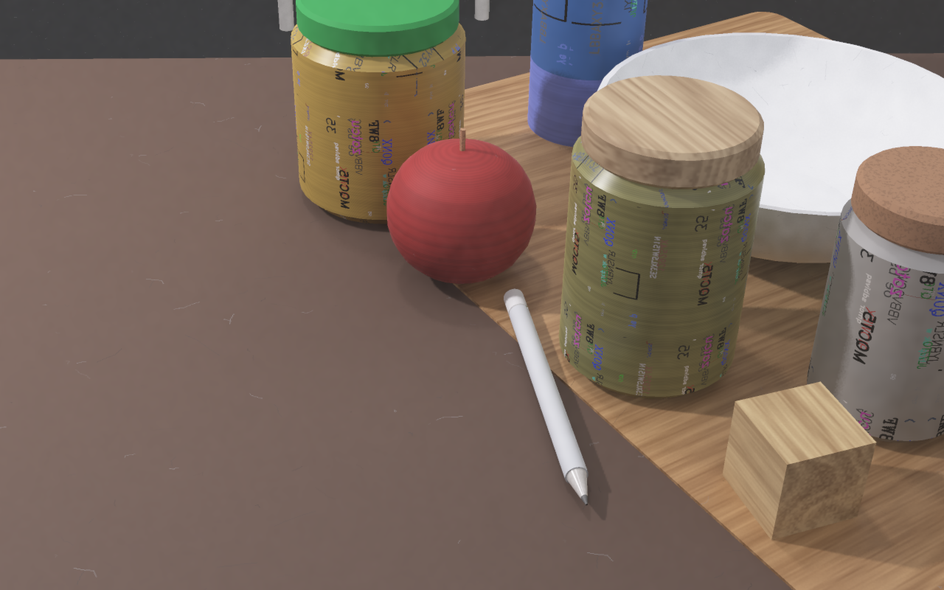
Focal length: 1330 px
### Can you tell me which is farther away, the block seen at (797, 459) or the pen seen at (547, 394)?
The farther one is the pen.

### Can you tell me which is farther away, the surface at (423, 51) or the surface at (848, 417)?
The farther one is the surface at (423, 51).

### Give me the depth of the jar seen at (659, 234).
490 millimeters.

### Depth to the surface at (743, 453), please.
It's roughly 486 millimeters from the lens.

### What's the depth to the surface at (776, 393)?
I'd say 489 millimeters.

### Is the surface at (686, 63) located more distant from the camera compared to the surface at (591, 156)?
Yes

